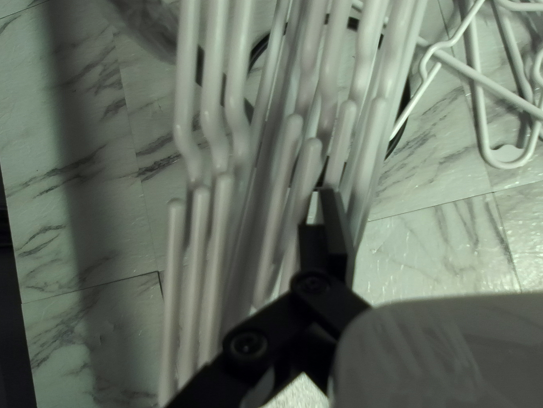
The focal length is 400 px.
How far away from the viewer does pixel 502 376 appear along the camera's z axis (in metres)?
0.067

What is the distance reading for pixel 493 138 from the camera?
0.337 metres

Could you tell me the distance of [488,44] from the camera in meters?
0.345

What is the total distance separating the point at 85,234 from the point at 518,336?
0.420 metres

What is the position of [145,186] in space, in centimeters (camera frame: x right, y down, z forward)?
(-12.4, -1.7, 41.2)

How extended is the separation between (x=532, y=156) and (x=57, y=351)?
47.2cm

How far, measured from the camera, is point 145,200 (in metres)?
0.411

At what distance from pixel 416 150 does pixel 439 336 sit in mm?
302

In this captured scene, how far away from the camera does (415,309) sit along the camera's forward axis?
0.263 ft

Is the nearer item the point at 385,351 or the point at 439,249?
the point at 385,351

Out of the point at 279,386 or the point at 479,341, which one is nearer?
the point at 479,341

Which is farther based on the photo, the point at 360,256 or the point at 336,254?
the point at 360,256

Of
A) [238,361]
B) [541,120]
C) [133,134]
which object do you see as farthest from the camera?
[133,134]

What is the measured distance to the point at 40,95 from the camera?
0.451m

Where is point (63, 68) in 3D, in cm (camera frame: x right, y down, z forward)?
(-21.9, -14.2, 44.7)

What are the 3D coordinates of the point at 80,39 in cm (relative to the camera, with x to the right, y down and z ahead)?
(-20.0, -17.2, 44.5)

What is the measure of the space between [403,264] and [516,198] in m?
0.104

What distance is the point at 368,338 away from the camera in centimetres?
7.6

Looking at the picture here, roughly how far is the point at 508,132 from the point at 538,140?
0.077 feet

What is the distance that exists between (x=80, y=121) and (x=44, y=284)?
17.1 cm

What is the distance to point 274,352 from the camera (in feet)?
0.315

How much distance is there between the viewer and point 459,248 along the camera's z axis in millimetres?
337

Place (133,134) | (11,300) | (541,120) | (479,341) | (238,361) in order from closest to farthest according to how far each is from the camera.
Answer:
(479,341), (238,361), (541,120), (133,134), (11,300)
